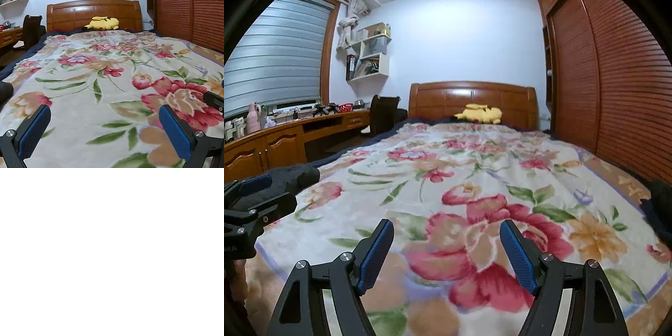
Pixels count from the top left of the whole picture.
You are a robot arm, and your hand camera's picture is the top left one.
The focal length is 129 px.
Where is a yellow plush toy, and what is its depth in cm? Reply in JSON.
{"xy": [104, 23], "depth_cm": 156.4}
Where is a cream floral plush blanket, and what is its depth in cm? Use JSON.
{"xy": [99, 80], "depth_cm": 45.8}
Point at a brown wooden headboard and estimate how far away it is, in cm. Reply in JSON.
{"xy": [93, 13], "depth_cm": 169.9}
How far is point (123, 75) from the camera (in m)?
0.491
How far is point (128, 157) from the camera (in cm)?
17.7
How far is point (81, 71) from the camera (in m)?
0.532
